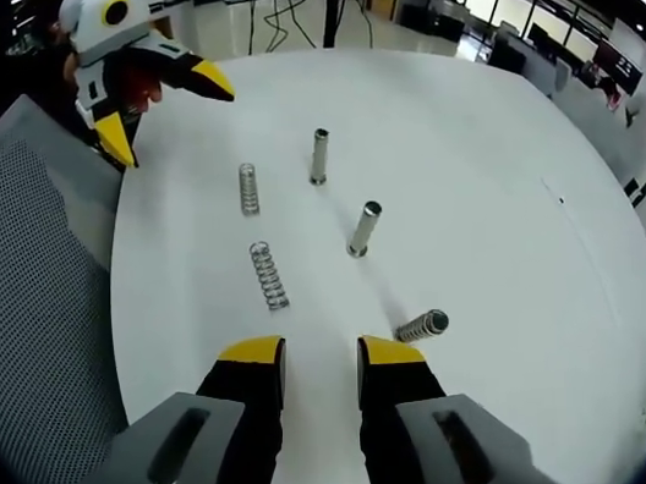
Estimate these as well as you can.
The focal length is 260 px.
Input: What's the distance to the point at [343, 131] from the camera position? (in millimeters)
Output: Around 292 millimeters.
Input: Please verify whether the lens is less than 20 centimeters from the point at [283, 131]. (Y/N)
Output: N.
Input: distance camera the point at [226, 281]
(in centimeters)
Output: Around 19.0 centimeters.
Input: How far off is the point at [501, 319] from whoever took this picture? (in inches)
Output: Around 7.4 inches.
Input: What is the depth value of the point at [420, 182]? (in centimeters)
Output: Around 26.0 centimeters.
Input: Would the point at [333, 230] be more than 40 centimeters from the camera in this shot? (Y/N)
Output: N.
